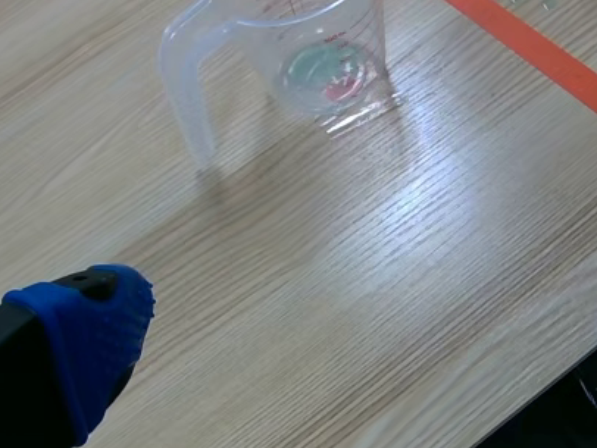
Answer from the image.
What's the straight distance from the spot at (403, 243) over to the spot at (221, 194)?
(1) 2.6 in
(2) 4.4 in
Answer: 2
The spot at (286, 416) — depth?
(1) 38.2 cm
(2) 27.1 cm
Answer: 2
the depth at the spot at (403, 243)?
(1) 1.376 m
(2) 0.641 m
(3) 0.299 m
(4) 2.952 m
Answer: 3
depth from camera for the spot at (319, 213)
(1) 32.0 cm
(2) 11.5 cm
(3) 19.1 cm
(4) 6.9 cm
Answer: 1
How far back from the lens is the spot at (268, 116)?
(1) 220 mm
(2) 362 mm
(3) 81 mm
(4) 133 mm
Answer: 2
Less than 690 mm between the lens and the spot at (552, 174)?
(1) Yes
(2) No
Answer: 1
